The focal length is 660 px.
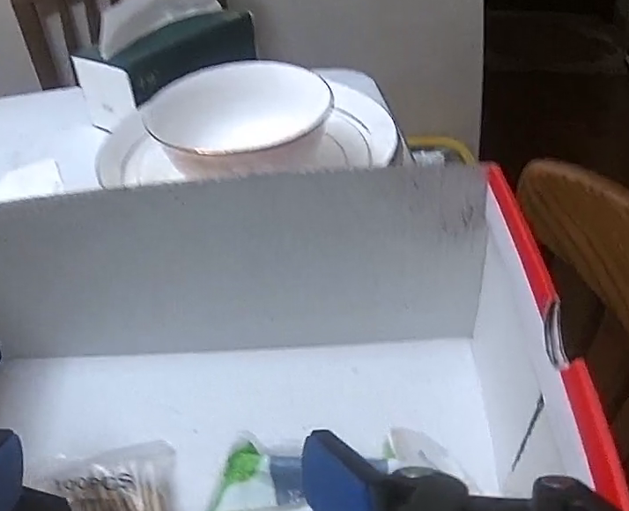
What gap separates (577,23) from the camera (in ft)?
8.964

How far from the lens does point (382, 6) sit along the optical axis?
1.256 m

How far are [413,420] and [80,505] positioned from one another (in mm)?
163

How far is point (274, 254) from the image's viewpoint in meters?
0.316

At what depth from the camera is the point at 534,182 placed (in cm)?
47.4

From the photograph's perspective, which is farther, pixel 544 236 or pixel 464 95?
pixel 464 95

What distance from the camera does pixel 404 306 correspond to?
33.9 centimetres

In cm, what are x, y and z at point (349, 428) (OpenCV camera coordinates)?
(1.9, 8.4, 31.4)

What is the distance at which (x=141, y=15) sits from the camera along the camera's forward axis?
0.530 m

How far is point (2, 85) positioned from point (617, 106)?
202.7cm

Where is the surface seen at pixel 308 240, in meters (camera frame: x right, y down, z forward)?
(-0.003, -0.007, 0.312)

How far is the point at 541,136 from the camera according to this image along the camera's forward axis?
204.2cm

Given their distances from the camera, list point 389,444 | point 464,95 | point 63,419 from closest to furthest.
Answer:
point 389,444, point 63,419, point 464,95

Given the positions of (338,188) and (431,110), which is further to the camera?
(431,110)

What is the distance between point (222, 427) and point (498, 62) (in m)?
2.404

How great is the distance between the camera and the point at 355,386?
334 millimetres

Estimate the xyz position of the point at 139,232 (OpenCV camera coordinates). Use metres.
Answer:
(-0.083, -0.012, 0.306)

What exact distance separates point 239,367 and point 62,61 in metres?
1.147

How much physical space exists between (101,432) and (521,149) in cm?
189.1

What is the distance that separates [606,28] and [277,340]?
2.938 metres

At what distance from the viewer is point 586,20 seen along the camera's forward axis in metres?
2.770

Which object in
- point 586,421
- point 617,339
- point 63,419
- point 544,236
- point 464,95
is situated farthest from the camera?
point 464,95

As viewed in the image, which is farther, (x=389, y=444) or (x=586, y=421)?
(x=389, y=444)
